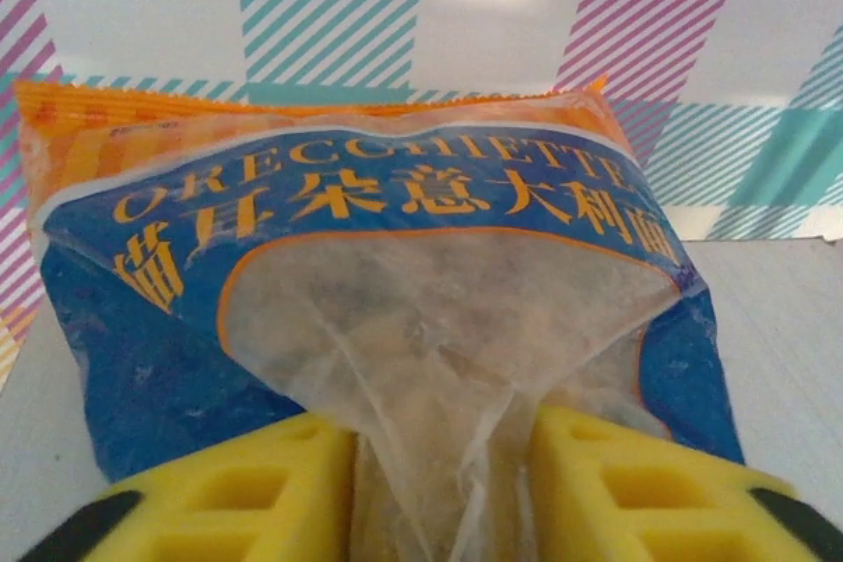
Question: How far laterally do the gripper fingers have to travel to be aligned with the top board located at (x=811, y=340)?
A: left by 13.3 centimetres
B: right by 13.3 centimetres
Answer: B

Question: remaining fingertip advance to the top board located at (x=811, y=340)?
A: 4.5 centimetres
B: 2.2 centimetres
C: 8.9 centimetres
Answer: C

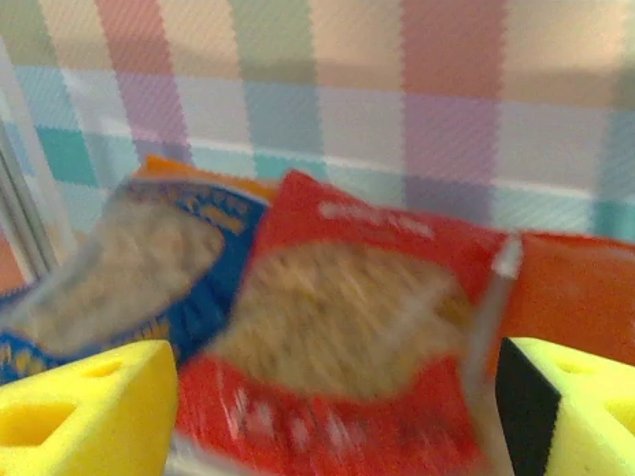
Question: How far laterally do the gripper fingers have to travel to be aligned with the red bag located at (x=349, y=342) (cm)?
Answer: Right by 0.9 centimetres

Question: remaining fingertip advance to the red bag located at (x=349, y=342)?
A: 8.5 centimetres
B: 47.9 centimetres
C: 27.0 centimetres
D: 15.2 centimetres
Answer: D

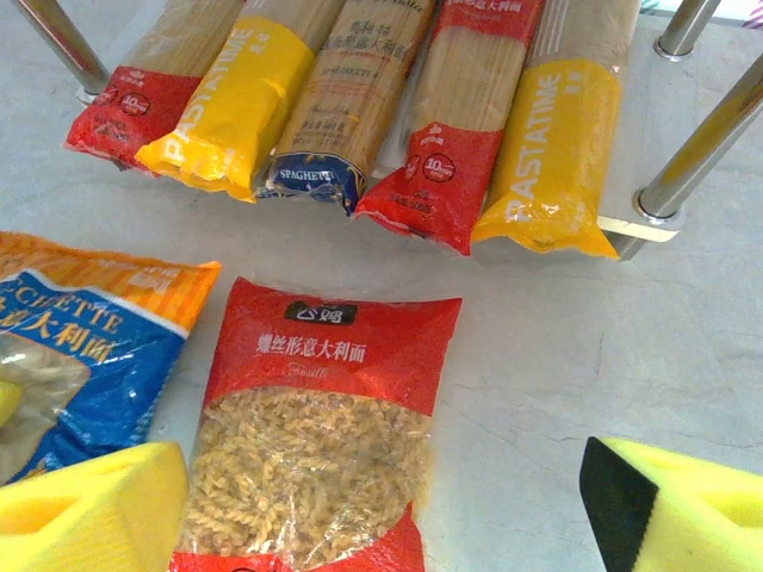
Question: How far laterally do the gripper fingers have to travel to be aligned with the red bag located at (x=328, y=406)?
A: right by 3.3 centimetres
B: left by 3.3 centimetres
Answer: B

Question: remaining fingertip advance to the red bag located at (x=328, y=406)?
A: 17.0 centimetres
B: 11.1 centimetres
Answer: A

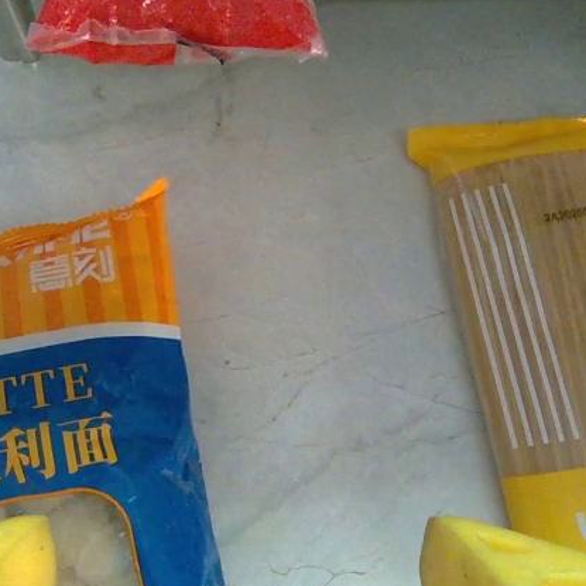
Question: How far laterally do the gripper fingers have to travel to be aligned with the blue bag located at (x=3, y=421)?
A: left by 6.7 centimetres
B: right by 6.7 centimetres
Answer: A

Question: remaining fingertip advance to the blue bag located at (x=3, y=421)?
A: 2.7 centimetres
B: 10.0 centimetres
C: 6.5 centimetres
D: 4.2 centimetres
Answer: C

